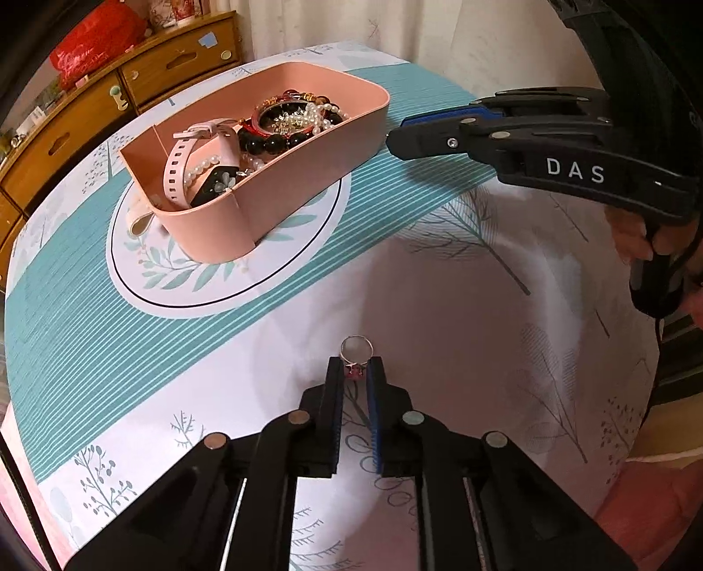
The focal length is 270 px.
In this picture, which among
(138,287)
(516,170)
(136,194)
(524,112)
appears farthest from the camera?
(136,194)

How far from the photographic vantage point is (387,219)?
0.536ft

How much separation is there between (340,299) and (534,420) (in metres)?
0.138

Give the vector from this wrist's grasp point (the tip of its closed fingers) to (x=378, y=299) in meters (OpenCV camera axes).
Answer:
(0.016, -0.034, 0.013)

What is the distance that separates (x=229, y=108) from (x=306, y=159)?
12.6 centimetres

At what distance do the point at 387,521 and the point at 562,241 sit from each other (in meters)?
0.239

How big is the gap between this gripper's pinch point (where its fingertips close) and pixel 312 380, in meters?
0.019

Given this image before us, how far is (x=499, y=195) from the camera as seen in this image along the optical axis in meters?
0.183

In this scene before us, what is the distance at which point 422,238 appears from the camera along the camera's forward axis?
0.525ft

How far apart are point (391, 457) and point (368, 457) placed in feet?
0.189

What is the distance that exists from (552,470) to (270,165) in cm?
24.3

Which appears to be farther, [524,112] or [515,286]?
[515,286]

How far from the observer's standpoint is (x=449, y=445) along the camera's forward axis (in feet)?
0.209

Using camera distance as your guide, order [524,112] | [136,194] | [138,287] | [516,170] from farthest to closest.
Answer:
[136,194], [138,287], [524,112], [516,170]

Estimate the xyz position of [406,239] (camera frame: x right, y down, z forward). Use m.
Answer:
(0.034, -0.035, 0.159)

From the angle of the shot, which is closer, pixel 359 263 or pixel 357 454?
pixel 357 454

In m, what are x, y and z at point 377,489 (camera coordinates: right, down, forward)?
(0.013, 0.094, 0.108)

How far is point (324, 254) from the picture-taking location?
0.152 meters

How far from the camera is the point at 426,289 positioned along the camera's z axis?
0.486ft

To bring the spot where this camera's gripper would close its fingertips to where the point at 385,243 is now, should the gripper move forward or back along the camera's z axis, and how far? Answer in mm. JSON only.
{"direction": "forward", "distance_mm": 26}

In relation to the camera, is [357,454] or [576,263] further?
[576,263]

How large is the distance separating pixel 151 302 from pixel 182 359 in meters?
0.045

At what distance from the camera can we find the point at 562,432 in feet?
0.391

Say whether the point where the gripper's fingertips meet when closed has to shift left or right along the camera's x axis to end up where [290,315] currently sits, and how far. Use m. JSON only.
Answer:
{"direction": "left", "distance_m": 0.031}

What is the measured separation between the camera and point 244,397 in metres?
0.121

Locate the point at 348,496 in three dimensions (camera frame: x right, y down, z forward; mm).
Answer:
(-1, 97, 106)

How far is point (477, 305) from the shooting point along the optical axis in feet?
0.481
